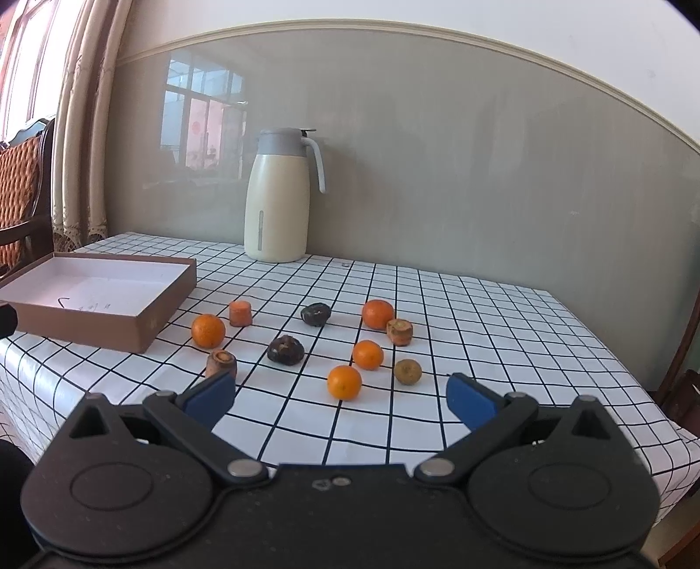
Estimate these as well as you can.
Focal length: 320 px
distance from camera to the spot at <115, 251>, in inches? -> 24.1 in.
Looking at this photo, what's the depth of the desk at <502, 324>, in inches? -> 18.9 in.
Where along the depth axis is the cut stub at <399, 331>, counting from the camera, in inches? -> 15.3 in.
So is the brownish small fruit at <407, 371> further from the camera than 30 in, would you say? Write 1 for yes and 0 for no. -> 0
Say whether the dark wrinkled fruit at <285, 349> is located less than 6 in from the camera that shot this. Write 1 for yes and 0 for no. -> 0
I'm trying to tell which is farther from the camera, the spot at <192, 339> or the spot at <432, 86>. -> The spot at <432, 86>.
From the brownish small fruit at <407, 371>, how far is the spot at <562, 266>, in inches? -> 23.6 in.
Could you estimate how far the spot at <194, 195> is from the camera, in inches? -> 29.0 in.
